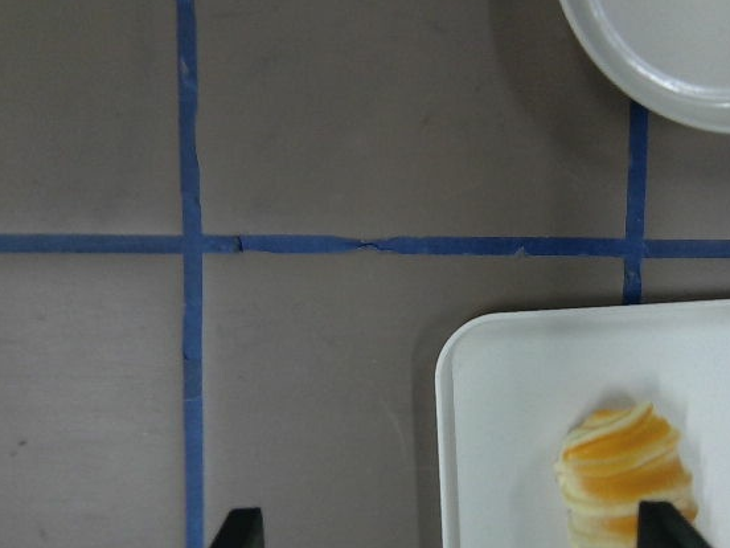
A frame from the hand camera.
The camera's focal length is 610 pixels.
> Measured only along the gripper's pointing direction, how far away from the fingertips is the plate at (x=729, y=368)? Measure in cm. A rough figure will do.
Around 18 cm
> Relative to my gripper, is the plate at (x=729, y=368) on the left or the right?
Right
